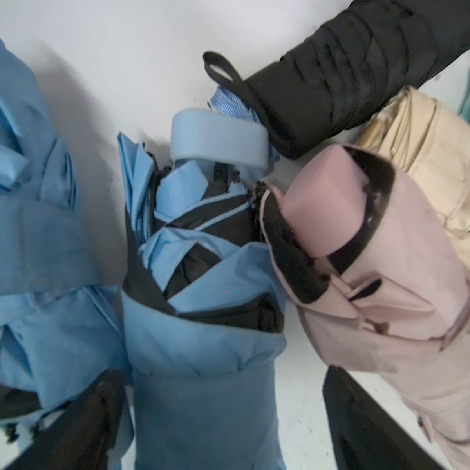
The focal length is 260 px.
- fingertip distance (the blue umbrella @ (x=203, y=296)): 31 millimetres
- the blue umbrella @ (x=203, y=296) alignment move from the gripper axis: left: 7 millimetres, up: 29 millimetres
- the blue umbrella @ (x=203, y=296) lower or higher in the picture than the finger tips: higher
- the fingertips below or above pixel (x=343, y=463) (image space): above
